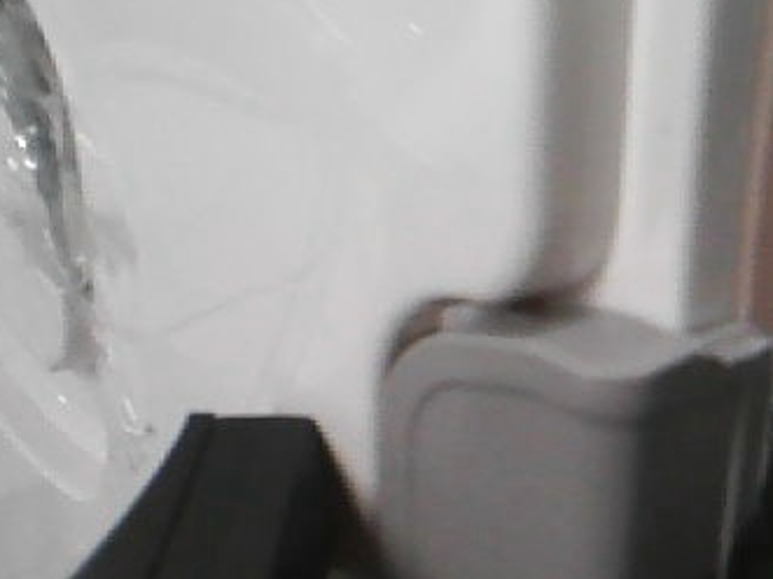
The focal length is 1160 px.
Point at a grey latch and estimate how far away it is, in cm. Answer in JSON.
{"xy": [570, 451], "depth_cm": 8.4}
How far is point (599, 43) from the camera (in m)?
0.084
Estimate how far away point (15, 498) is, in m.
0.229
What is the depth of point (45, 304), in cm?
17.5
